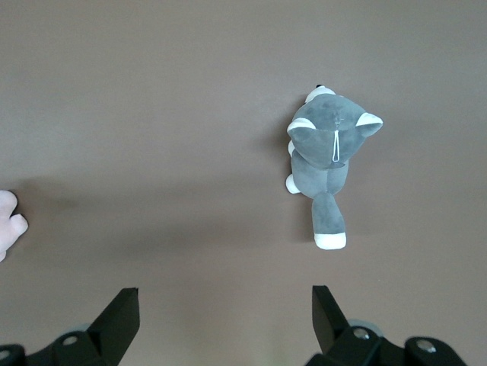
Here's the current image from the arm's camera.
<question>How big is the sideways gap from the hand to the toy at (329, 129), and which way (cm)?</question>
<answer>right 13.5 cm</answer>
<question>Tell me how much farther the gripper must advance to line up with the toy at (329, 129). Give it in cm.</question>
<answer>27.6 cm</answer>
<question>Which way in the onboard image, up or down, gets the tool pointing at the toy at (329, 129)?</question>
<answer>up</answer>
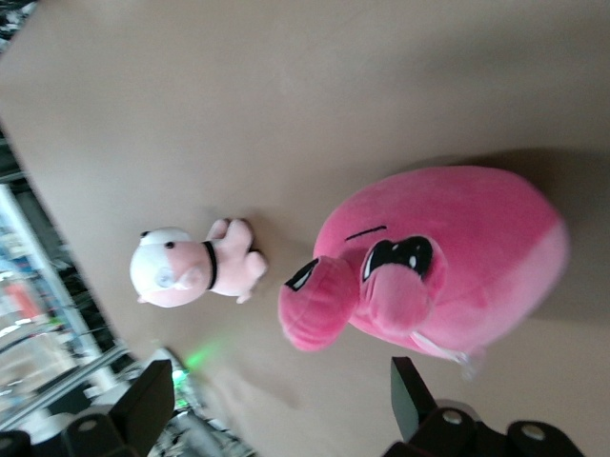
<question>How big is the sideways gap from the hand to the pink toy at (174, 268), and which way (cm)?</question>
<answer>left 15.9 cm</answer>
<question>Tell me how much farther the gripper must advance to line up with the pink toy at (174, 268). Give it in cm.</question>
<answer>31.6 cm</answer>
